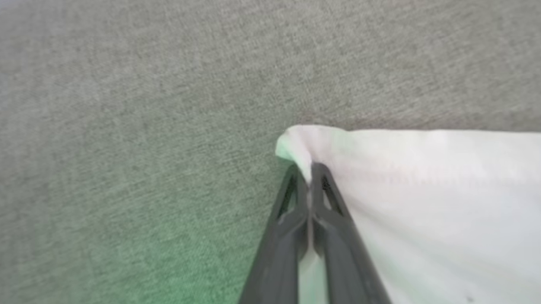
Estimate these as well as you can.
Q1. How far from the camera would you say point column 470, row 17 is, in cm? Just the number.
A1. 10

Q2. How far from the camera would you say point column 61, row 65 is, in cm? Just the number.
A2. 11

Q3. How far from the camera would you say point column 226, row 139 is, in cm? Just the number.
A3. 10

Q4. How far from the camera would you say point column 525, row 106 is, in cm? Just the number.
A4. 9

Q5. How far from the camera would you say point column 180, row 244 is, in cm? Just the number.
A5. 10

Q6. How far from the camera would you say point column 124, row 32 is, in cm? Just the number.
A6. 11

